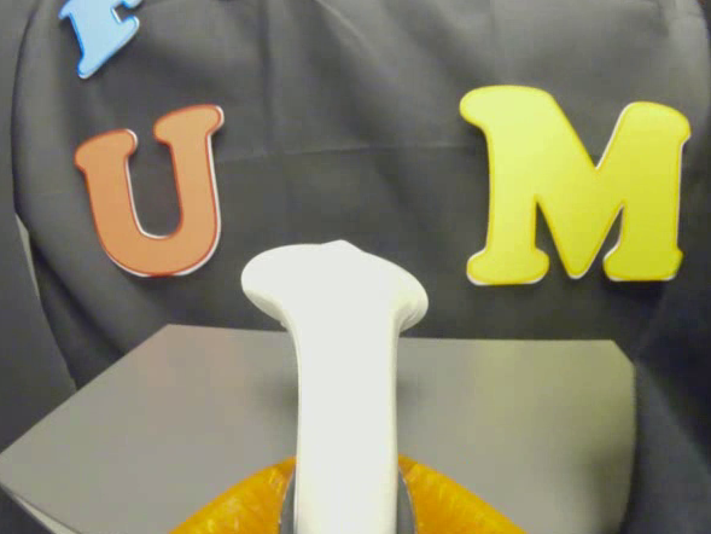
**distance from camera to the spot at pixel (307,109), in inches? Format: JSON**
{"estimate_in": 19.5}

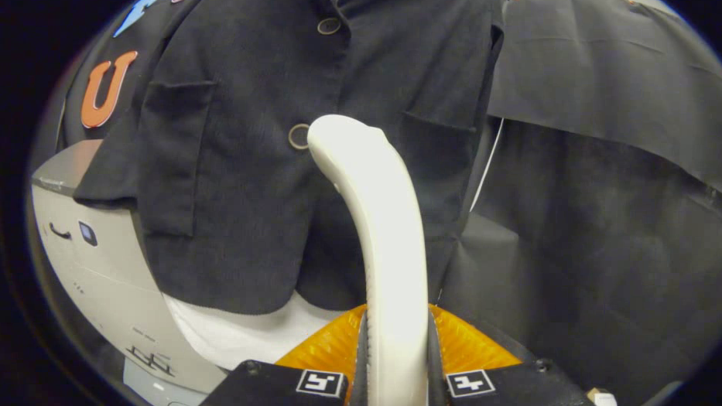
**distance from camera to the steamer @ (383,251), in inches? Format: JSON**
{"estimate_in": 4.5}

